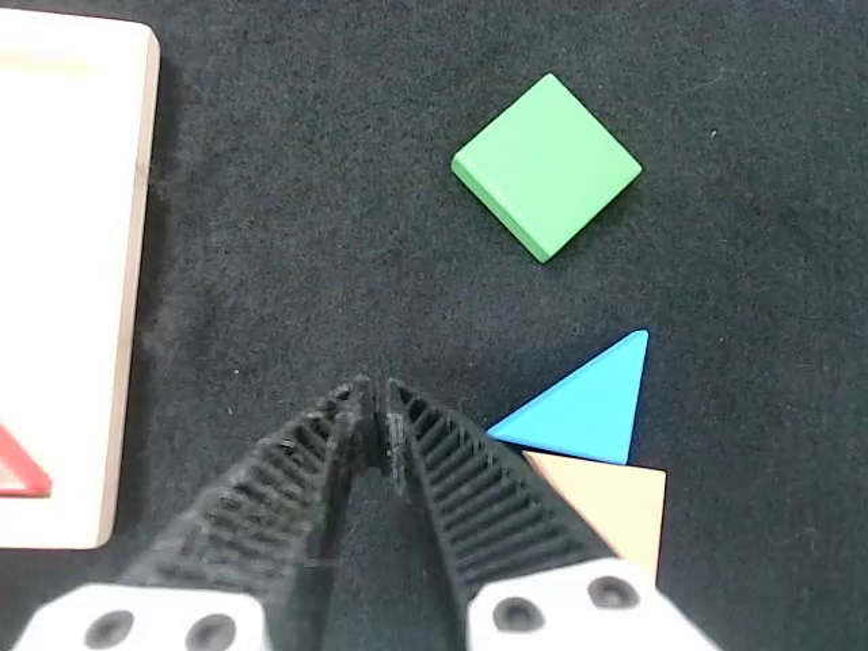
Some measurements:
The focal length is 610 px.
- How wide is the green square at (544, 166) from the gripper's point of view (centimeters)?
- about 3.7 centimeters
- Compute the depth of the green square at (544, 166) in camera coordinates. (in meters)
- about 0.158 meters
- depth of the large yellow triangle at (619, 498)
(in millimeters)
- about 148 millimeters
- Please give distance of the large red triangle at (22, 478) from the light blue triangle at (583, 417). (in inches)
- about 5.1 inches
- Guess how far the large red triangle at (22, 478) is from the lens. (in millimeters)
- about 136 millimeters
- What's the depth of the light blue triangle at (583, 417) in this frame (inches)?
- about 5.9 inches
